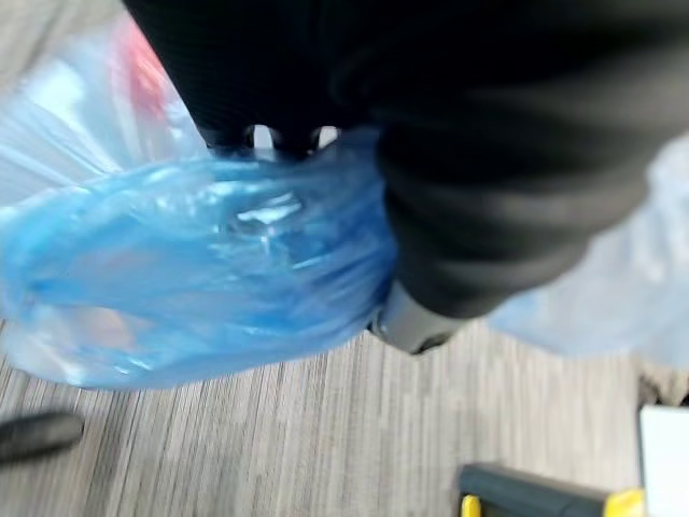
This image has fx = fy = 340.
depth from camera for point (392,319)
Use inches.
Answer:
The camera is 4.3 in from point (392,319).
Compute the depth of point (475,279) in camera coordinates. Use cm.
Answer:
7.1 cm, roughly.
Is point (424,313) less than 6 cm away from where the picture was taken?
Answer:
no
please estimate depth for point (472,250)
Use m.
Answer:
It's roughly 0.064 m from the lens.
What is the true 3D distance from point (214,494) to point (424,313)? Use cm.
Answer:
It's about 64.1 cm.
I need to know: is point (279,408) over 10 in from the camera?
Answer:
yes
